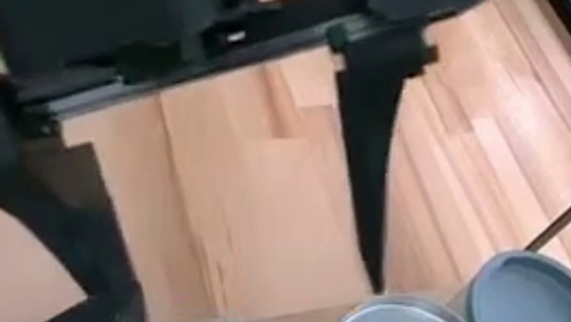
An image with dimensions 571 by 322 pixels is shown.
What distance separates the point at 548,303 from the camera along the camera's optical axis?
0.988 feet

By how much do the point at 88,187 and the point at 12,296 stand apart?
15.4 centimetres

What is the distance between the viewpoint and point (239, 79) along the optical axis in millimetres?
499

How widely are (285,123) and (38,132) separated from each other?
0.909 feet

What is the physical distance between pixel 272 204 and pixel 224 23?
24.5 cm

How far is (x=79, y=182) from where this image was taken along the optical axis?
23.7cm

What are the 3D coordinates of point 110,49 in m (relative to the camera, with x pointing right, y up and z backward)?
(-0.037, 0.024, -0.153)

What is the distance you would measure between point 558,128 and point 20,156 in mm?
468

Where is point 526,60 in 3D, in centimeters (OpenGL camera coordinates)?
(20.8, 8.7, -60.7)

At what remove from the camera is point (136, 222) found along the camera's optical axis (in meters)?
0.412

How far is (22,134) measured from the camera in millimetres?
213

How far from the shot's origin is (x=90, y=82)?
0.701ft

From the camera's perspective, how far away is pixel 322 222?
0.447 m

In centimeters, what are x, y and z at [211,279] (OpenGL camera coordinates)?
(-4.2, -6.7, -40.2)

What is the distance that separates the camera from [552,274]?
0.309m

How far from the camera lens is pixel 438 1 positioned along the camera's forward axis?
0.616ft

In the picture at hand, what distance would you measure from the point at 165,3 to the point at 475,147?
41.2 cm
